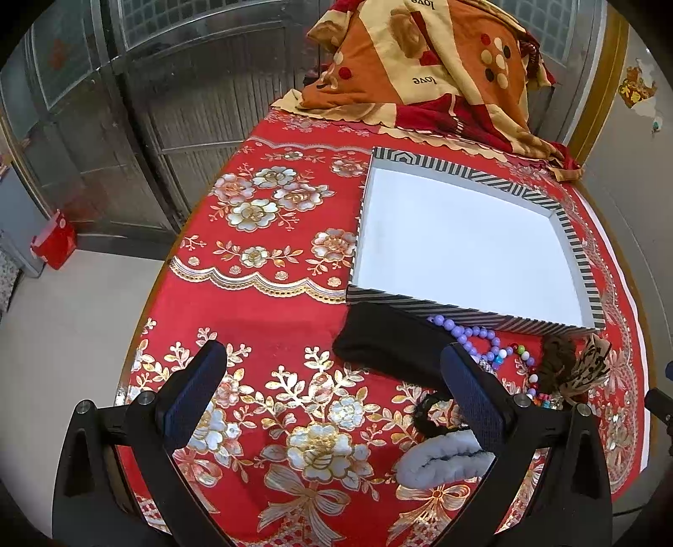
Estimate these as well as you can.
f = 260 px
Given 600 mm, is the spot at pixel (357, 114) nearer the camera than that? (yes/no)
yes
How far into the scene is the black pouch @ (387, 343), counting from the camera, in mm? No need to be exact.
188 mm
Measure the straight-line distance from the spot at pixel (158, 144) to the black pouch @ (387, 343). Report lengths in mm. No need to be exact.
1179 mm
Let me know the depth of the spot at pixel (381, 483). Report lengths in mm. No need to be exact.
152 mm
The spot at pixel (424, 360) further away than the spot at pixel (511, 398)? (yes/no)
yes
